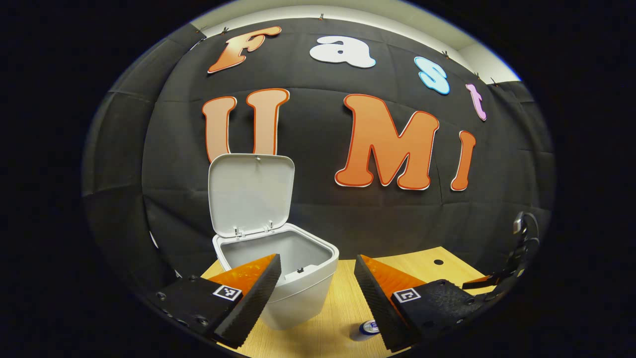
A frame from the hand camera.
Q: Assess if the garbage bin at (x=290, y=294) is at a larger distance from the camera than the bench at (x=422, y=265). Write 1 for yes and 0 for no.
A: 0
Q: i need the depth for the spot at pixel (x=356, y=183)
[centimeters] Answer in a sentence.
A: In camera coordinates, the spot at pixel (x=356, y=183) has a depth of 53.3 cm.
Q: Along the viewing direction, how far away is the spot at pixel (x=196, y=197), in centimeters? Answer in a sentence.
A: Measured from the camera, the spot at pixel (x=196, y=197) is 51.0 cm away.
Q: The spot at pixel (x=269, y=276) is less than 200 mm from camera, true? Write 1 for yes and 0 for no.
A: 1
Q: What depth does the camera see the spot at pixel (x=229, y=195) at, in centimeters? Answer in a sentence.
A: Measured from the camera, the spot at pixel (x=229, y=195) is 31.7 cm away.
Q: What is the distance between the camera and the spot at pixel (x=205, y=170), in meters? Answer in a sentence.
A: The depth of the spot at pixel (x=205, y=170) is 0.506 m.
